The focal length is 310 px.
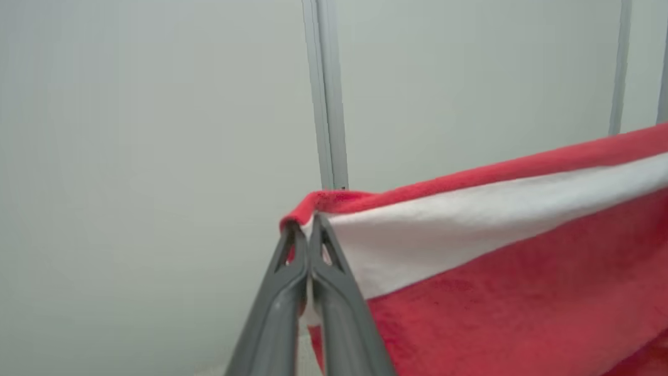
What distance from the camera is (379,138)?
72.5cm

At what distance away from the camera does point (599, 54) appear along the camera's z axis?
98.5 cm

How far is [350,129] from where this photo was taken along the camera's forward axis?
0.693 meters

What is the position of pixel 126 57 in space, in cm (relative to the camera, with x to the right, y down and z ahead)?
(-33.9, -21.5, 48.4)

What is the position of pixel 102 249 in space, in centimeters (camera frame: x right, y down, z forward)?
(-39.9, 10.5, 49.7)

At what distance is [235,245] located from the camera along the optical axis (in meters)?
0.601

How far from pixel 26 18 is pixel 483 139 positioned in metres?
0.967

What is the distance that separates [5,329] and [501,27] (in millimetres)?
1223

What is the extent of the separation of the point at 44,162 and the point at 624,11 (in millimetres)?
1536

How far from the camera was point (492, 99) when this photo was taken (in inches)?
33.19

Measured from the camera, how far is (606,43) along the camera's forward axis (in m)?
0.988

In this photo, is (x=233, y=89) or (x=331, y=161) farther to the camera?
(x=331, y=161)

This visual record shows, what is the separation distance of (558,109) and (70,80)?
118.9 cm

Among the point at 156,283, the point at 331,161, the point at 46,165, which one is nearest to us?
the point at 46,165

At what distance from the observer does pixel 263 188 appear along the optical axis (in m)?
0.618

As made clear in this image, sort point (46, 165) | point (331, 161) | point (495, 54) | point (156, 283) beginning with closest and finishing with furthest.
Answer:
point (46, 165), point (156, 283), point (331, 161), point (495, 54)

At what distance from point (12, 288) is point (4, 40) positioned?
384 millimetres

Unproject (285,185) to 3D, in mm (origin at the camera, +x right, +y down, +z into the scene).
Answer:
(-101, -5, 639)

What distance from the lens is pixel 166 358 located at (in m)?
0.559

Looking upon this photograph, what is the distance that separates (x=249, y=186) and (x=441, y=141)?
1.612ft

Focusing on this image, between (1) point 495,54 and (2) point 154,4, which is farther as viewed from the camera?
(1) point 495,54

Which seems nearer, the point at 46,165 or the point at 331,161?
the point at 46,165

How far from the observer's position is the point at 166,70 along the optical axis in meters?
0.513
